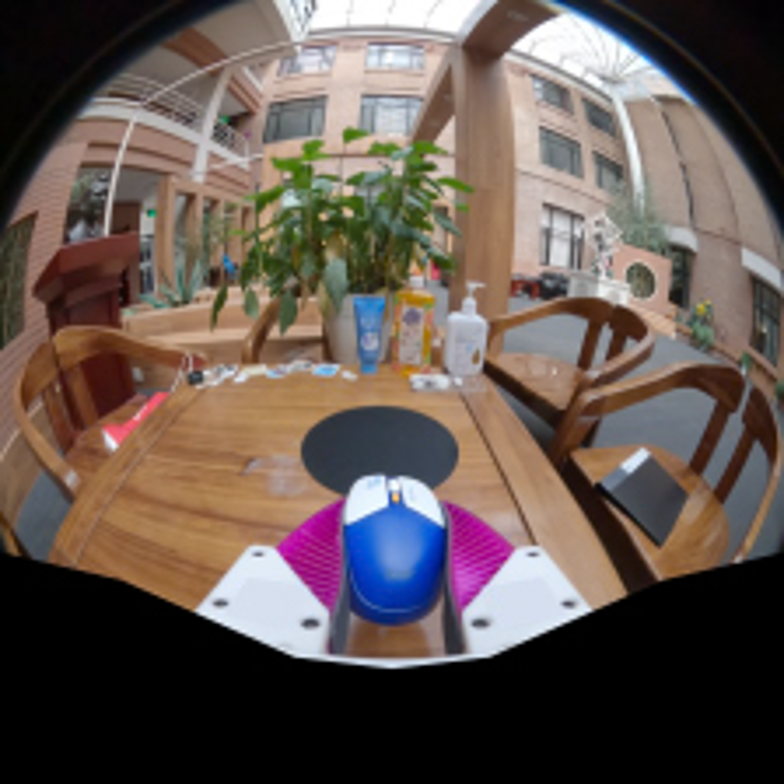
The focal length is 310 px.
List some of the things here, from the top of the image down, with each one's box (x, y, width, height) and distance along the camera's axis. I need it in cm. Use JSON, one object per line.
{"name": "green potted plant", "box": [238, 140, 234, 220], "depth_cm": 87.9}
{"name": "white statue", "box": [588, 214, 35, 66], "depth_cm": 435.8}
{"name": "yellow bottle", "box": [392, 273, 42, 101], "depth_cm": 58.4}
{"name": "white pump bottle", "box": [444, 280, 42, 98], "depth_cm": 61.1}
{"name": "blue tube", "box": [354, 294, 31, 80], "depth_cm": 59.6}
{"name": "wooden chair", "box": [483, 298, 171, 129], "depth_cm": 102.2}
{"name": "wooden chair", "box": [242, 298, 90, 66], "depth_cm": 99.3}
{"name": "black round mat", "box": [301, 406, 157, 88], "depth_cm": 40.3}

